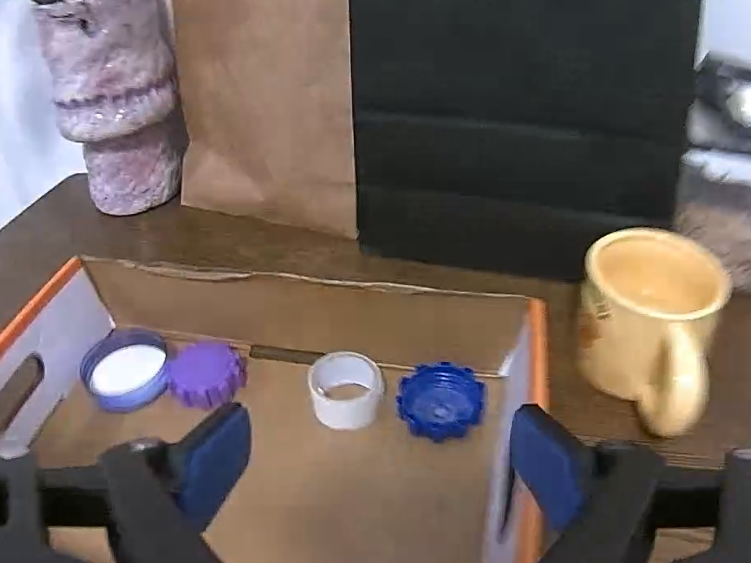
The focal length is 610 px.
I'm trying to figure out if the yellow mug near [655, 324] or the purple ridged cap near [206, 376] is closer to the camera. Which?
the yellow mug
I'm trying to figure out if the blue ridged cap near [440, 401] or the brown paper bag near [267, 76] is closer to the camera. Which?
the blue ridged cap
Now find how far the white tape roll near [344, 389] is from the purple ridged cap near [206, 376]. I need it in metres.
0.093 m
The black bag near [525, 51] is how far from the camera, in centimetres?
39.6 cm
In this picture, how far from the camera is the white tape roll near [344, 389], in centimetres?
38.9 cm
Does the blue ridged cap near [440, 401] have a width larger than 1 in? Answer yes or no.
yes
